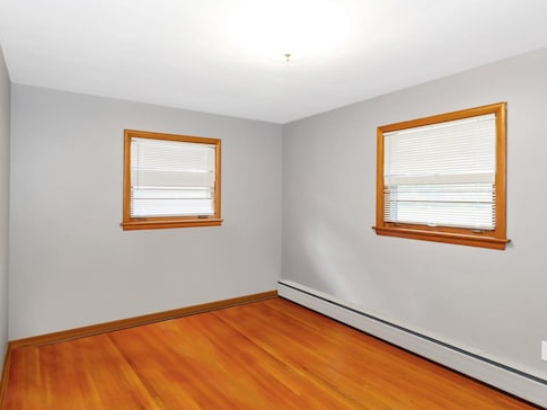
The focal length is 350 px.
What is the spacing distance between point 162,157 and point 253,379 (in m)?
2.42

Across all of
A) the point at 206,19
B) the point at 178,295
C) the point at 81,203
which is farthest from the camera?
the point at 178,295

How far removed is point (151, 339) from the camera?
3.29 metres

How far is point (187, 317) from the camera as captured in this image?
3902 mm

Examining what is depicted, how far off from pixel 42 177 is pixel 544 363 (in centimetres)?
418

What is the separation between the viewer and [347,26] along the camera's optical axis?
6.72ft

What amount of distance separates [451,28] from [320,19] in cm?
81

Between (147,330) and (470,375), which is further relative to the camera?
(147,330)

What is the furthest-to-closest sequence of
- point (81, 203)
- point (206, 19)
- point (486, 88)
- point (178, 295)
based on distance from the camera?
point (178, 295) → point (81, 203) → point (486, 88) → point (206, 19)

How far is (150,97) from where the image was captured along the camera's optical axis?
11.2 feet

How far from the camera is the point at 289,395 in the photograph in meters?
2.46

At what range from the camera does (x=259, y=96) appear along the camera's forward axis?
3.43 metres

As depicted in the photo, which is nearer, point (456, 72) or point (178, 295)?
point (456, 72)

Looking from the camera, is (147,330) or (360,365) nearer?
(360,365)

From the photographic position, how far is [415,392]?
8.33 feet

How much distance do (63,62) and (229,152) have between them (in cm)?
208

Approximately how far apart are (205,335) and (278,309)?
110 centimetres

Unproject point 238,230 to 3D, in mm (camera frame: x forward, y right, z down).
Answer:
(4368, -451, 318)

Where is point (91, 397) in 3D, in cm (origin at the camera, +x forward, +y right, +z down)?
(236, -126, 133)

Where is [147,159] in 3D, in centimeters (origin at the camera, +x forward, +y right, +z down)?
(368, -137, -50)

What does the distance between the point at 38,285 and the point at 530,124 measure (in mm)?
4159

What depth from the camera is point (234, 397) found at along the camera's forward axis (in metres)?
2.43

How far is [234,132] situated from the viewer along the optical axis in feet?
14.1
